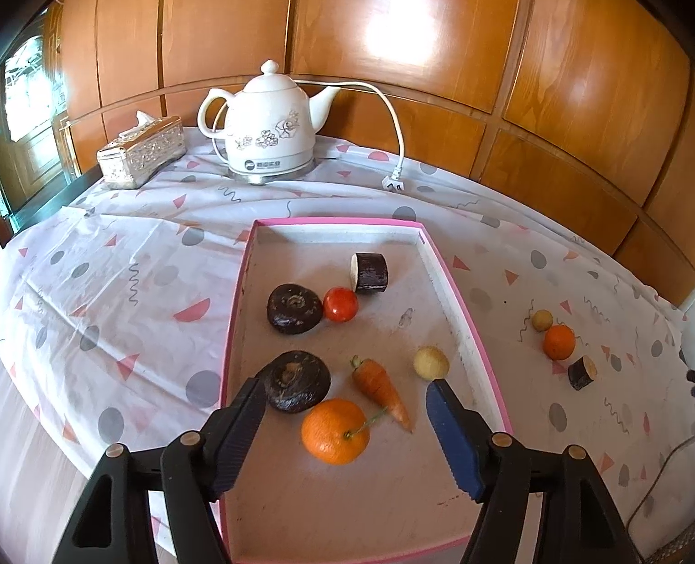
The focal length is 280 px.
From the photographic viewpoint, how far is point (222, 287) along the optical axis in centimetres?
25.3

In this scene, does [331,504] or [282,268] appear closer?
[331,504]

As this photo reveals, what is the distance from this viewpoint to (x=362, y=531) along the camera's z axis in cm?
12.2

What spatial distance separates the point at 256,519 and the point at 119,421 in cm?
13.2

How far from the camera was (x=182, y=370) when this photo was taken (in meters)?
0.19

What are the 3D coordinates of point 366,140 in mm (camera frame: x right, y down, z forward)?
(36, -269, 481)

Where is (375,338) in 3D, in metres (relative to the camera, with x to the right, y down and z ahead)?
(0.023, 0.046, 0.228)

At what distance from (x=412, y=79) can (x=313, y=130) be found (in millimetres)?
195

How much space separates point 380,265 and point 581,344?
0.959 ft

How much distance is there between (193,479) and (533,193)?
591 mm

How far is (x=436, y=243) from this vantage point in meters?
0.34

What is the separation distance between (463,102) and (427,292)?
35.7 centimetres

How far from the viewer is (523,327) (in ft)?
0.88

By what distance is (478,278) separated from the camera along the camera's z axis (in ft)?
1.02

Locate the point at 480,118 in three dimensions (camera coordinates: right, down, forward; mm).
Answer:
(229, -291, 391)

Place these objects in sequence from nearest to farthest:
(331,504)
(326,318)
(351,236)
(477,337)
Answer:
(331,504) → (477,337) → (326,318) → (351,236)

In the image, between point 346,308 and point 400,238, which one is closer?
point 346,308

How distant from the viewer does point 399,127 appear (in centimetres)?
35.4

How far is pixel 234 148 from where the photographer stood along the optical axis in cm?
37.6

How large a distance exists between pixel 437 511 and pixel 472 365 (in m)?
0.12

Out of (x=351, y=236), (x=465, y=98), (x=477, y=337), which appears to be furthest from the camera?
(x=465, y=98)

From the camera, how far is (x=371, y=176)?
45.5 centimetres

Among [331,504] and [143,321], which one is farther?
[143,321]
